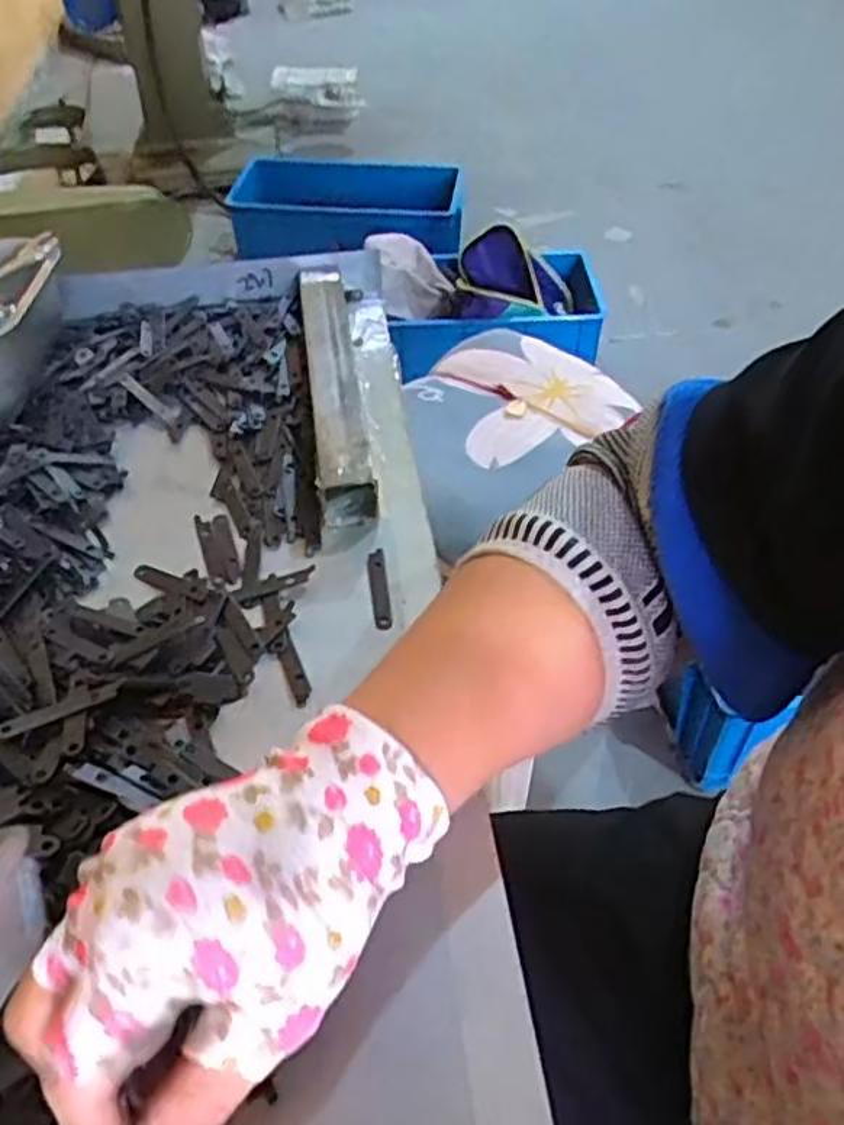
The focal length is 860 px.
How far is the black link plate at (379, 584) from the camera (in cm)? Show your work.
Edges: (374, 551), (385, 631)
True size ~ 4.1 cm
Apparent size = sqrt((385 - 374)**2 + (631 - 551)**2) = 81 px
Distance from the camera = focal length * true size / apparent size = 860 * 4.1 / 81 = 43.5 cm
